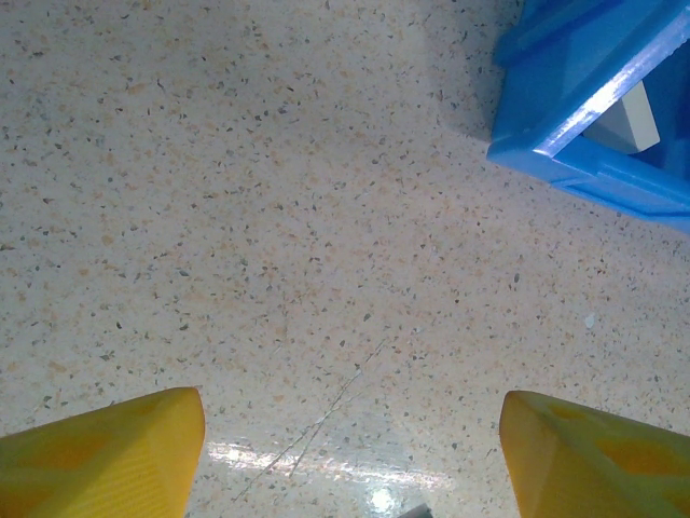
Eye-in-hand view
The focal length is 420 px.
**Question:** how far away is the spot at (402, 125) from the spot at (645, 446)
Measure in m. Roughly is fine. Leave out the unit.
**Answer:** 0.18

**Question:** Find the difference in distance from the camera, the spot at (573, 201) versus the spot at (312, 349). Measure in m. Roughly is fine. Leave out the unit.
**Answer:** 0.04

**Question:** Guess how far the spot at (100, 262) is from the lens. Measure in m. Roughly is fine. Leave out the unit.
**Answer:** 0.19

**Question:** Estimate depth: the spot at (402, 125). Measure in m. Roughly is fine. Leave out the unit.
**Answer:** 0.22

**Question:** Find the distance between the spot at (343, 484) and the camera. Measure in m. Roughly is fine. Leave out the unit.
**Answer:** 0.23

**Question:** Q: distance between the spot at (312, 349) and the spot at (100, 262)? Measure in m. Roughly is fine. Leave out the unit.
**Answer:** 0.11

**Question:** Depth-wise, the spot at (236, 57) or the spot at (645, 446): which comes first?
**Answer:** spot at (645, 446)

